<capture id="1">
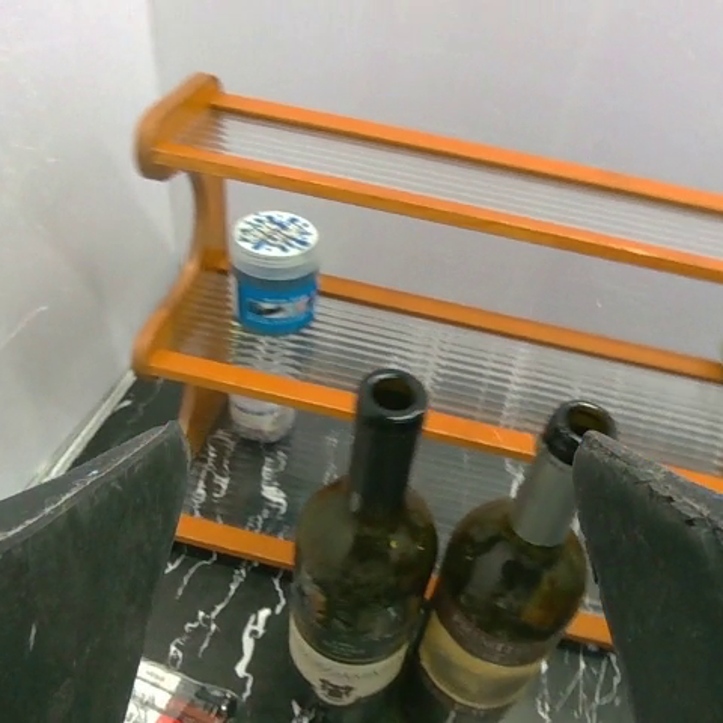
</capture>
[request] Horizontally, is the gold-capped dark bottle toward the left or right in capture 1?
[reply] Right
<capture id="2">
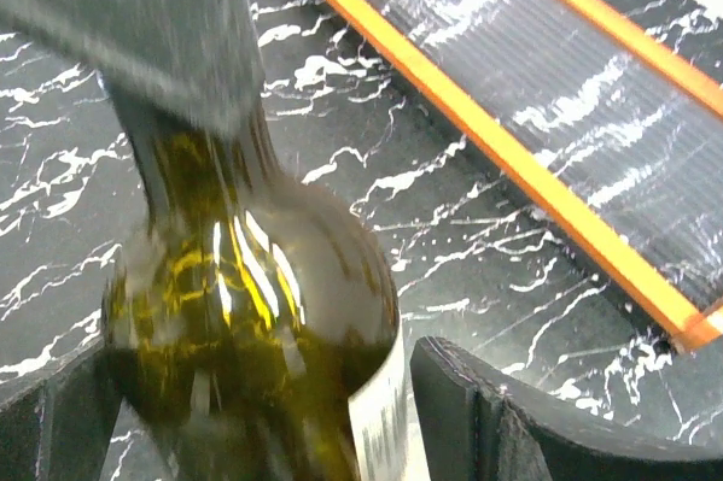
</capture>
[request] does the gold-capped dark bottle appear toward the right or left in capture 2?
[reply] Left
